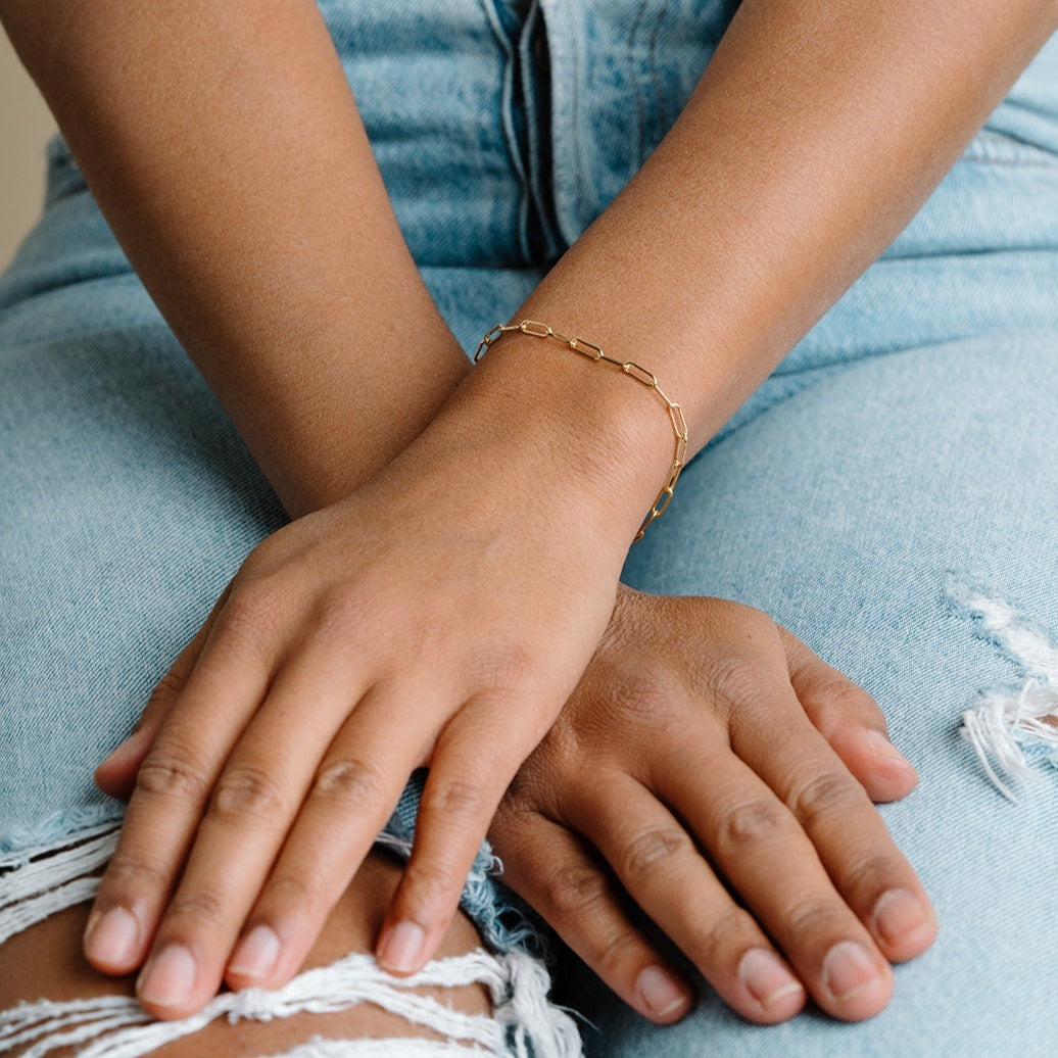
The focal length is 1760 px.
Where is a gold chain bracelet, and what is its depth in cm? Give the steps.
Pixel: (626, 371)
Edges: (523, 320), (681, 466)
Apparent span = sqrt((681 - 523)^2 + (466 - 320)^2) = 215 px
Actual span: about 5.1 cm
Depth = focal length * actual span / apparent span = 1760 * 5.1 / 215 = 41.7 cm
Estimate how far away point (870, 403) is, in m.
0.474
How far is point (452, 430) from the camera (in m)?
0.398
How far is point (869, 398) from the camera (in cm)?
47.7
